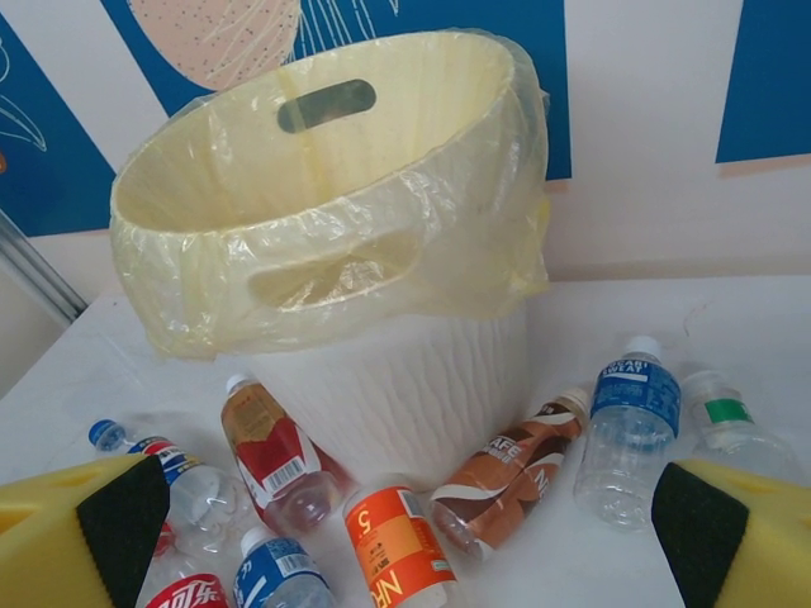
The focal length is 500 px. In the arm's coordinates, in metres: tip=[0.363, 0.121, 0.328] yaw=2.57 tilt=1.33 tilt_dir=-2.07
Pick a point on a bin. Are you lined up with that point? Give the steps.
Bin: pixel (380, 266)
Spot straight below the gripper: below the image
Error right in the image ≈ -0.028 m
Error up in the image ≈ 0.144 m
Image right, in the arm's axes = (cos(yaw), sin(yaw)) = (cos(2.57), sin(2.57)) = (-0.841, 0.541)
Image up, in the arm's axes = (-sin(yaw), cos(yaw)) = (-0.541, -0.841)
Move = error right × image right + error up × image up = -0.028 × (-0.841, 0.541) + 0.144 × (-0.541, -0.841) = (-0.054, -0.136) m
New position = tip + move = (0.363, 0.121) + (-0.054, -0.136) = (0.309, -0.015) m
Distance to move = √((-0.054)² + (-0.136)²) = 0.146 m
Lined up (within 0.02 m)? 0.146 ≥ 0.02, so no
